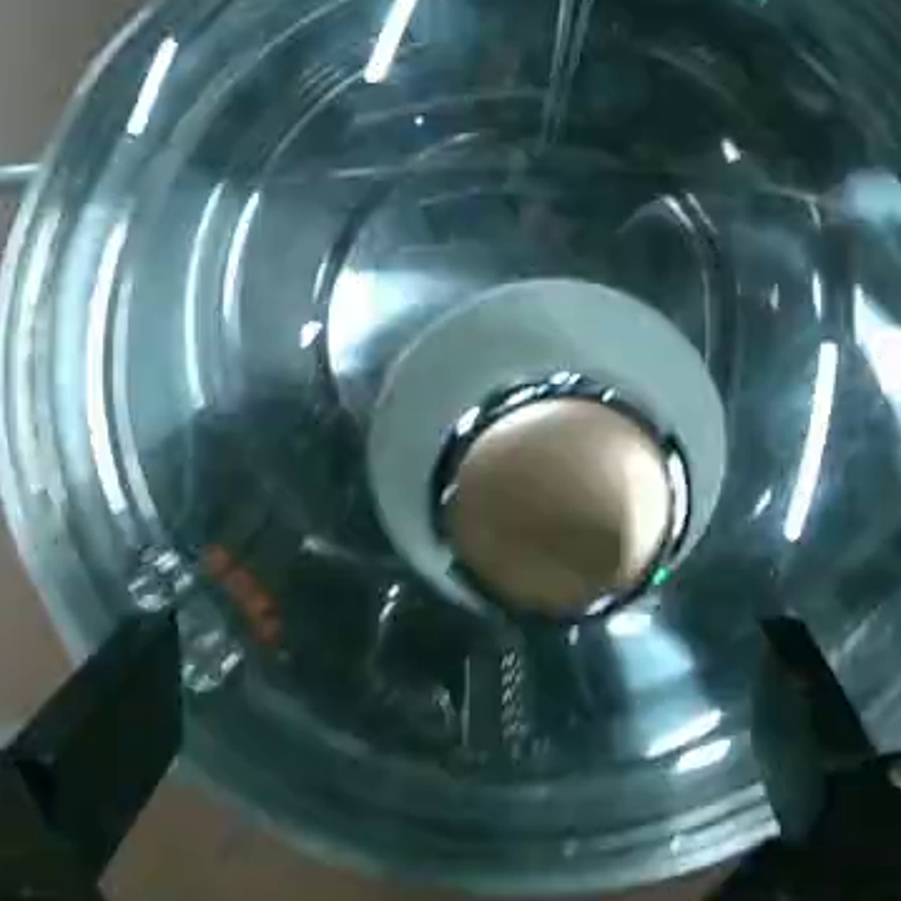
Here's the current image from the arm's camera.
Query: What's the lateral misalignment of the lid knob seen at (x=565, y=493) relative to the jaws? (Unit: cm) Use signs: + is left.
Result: -1.5
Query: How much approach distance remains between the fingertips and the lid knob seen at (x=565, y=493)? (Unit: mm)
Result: 8
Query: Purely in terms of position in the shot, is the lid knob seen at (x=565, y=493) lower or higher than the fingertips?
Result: higher
